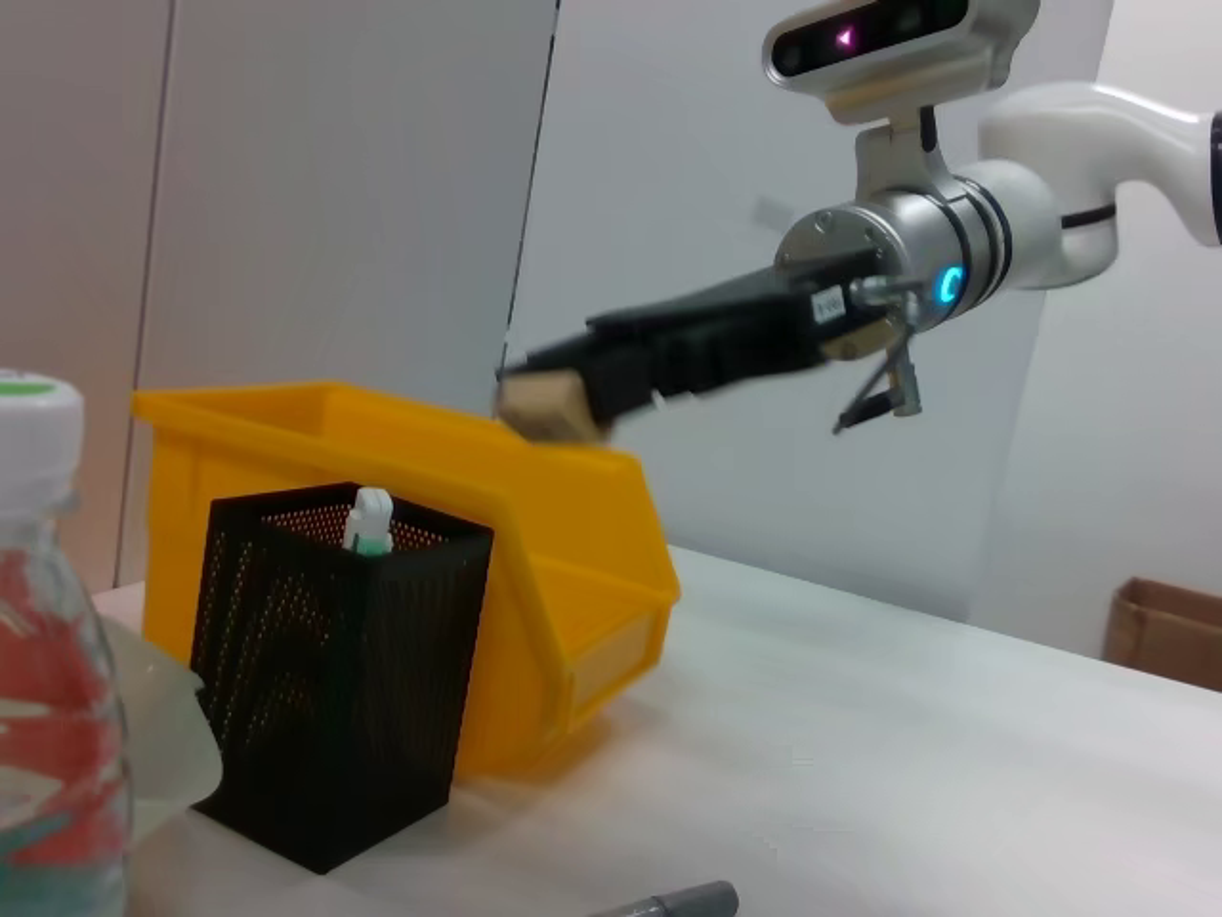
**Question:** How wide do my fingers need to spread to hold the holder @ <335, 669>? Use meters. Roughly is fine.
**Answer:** roughly 0.10 meters

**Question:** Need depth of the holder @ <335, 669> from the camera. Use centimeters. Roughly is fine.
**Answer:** roughly 37 centimeters

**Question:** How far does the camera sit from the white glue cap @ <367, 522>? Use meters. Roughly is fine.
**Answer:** roughly 0.36 meters

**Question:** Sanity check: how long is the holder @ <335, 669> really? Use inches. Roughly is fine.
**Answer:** roughly 6 inches

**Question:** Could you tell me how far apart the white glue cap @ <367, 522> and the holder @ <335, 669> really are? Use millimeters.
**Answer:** roughly 51 millimeters

